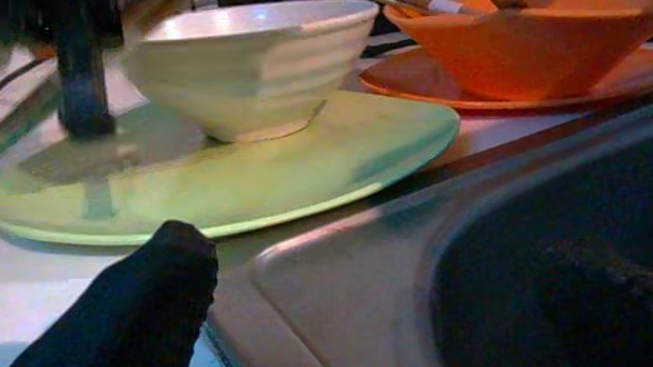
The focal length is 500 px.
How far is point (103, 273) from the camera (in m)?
0.078
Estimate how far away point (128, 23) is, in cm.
18.9
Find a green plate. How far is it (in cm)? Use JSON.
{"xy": [261, 163], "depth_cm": 24.3}
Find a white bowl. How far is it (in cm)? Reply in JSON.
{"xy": [249, 62], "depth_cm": 23.2}
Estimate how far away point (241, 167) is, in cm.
24.0
